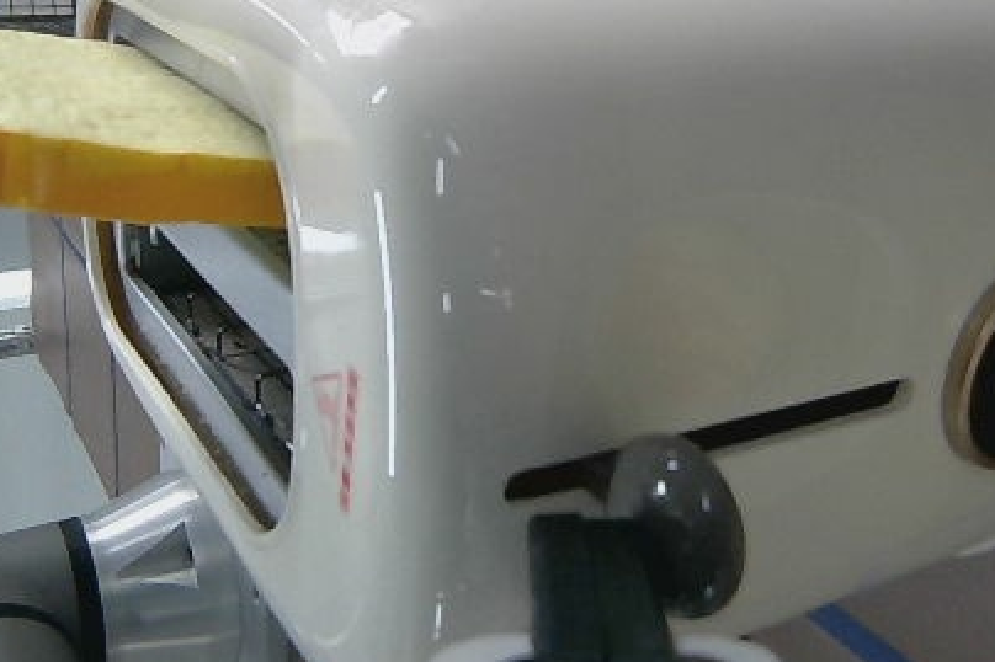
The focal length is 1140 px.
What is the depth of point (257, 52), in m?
0.188
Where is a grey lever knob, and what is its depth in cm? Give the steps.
Location: (673, 508)
Opposite edges: (630, 441), (733, 597)
Size in pixels = √((733 - 630)² + (597 - 441)²) = 187 px
Physical size ≈ 2.4 cm
Depth = focal length · physical size / size in pixels = 1140 · 2.4 / 187 = 14.6 cm
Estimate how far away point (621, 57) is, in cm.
17.0
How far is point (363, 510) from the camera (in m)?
0.165
